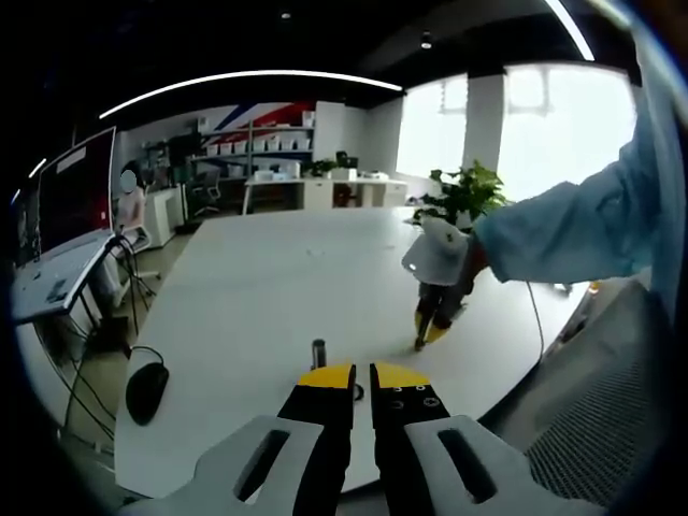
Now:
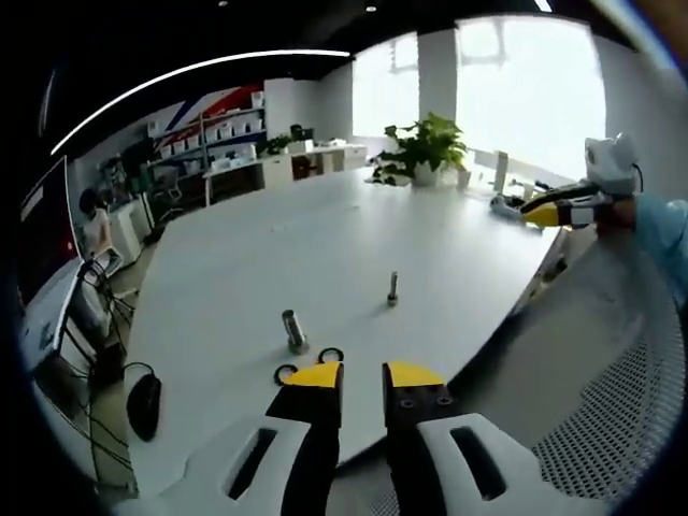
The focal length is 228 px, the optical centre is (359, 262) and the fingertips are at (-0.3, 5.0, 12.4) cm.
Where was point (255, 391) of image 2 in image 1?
[266, 403]
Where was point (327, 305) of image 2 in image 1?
[353, 339]
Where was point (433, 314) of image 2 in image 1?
[455, 364]
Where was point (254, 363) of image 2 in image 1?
[270, 379]
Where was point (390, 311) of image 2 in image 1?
[415, 355]
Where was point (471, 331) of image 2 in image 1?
[488, 385]
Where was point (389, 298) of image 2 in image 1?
[417, 343]
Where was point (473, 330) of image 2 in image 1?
[490, 384]
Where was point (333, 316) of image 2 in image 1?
[359, 351]
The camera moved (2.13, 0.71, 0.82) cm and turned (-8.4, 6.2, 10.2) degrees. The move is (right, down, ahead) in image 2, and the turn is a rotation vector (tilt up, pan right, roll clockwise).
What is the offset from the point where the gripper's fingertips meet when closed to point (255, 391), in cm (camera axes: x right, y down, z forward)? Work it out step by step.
Same point in image 1: (266, 403)
Lens distortion: too large to triangulate
Depth ≈ 23.9 cm
Right of the camera ≈ -13.6 cm
Down from the camera ≈ 16.8 cm
Offset = (right, down, depth) − fingertips = (-13.6, 16.8, 23.9) − (-0.3, 5.0, 12.4) = (-13.3, 11.8, 11.5) cm
Is that point where the fingertips would close? no
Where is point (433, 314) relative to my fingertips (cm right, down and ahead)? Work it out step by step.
Same point in image 1: (455, 364)
Lens distortion: too large to triangulate
Depth ≈ 35.0 cm
Right of the camera ≈ 12.0 cm
Down from the camera ≈ 8.4 cm
Offset = (right, down, depth) − fingertips = (12.0, 8.4, 35.0) − (-0.3, 5.0, 12.4) = (12.3, 3.4, 22.6) cm
Is that point where the fingertips would close? no
